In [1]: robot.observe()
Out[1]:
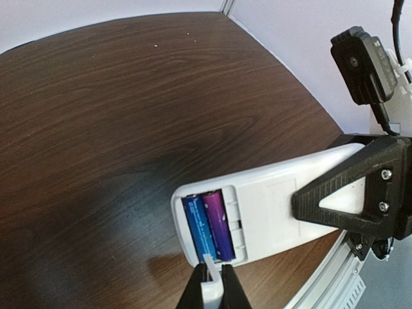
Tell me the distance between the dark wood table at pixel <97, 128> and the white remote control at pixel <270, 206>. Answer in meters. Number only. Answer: 0.283
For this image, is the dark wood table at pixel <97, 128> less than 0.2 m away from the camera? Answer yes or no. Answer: no
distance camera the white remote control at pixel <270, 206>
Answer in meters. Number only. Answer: 0.112
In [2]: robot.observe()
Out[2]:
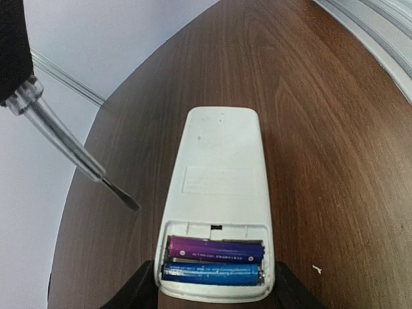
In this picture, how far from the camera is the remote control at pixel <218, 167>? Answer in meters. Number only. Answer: 0.118
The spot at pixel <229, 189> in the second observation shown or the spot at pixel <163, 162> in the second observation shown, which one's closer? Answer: spot at pixel <229, 189> in the second observation shown
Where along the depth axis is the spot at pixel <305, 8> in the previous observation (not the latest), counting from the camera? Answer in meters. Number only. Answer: 0.468
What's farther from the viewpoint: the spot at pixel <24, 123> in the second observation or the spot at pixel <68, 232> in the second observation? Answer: spot at pixel <24, 123> in the second observation
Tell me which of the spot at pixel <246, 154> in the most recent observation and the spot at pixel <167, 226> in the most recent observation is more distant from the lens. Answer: spot at pixel <246, 154> in the most recent observation
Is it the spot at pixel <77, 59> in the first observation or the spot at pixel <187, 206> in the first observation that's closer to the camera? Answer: spot at pixel <187, 206> in the first observation
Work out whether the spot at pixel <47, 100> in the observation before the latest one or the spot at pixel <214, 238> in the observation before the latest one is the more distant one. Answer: spot at pixel <47, 100> in the observation before the latest one
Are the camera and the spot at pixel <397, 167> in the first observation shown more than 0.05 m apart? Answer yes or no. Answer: yes
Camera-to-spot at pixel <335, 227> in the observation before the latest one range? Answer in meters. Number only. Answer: 0.112
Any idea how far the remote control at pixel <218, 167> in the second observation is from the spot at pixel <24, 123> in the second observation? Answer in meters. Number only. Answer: 0.715
